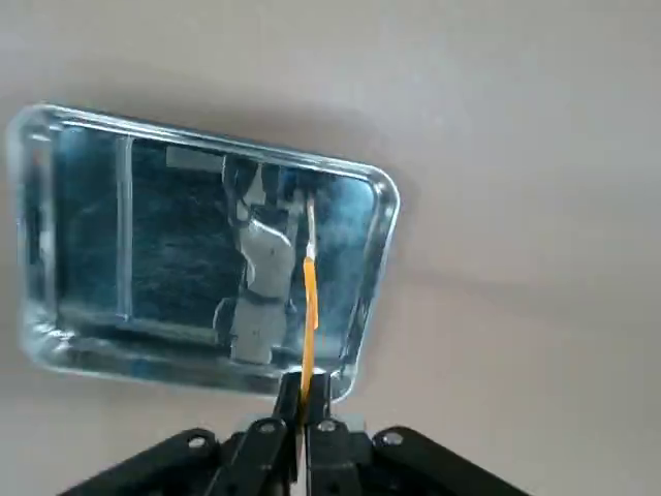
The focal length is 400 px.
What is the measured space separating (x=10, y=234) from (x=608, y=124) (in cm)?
45.6

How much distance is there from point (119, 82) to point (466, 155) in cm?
25.2

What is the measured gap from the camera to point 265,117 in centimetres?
28.4

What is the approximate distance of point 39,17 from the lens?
258 mm

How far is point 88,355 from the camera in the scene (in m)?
0.328

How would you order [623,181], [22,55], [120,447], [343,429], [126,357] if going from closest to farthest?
1. [343,429]
2. [22,55]
3. [623,181]
4. [126,357]
5. [120,447]

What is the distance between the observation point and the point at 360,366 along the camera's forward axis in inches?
13.96

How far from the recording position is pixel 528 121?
0.291 metres

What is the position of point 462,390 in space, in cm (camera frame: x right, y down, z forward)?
(12.0, 12.9, 36.7)

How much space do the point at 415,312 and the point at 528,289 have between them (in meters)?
0.097

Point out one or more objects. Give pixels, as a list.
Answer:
- brush handle (308, 309)

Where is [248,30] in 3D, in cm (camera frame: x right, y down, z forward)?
(-5.6, -14.7, 26.6)

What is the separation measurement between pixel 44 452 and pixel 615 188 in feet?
1.784

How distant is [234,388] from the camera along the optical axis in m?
0.338

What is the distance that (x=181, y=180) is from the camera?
0.294 metres

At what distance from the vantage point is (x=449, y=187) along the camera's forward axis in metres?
0.306

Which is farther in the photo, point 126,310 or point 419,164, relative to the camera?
point 126,310

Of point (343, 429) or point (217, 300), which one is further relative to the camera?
point (217, 300)
